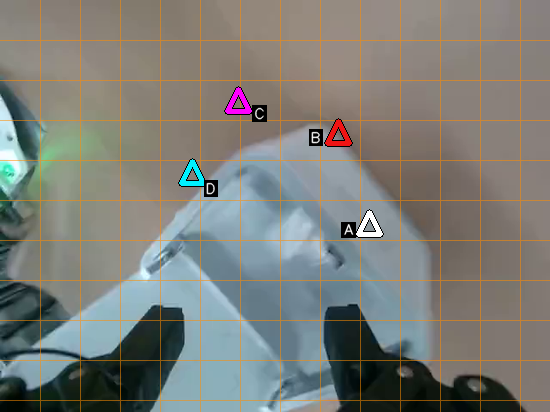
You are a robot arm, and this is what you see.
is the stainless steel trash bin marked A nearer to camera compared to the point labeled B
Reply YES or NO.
YES
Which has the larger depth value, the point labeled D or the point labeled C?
The more distant is the point labeled D.
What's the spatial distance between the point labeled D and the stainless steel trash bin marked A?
About 0.204m.
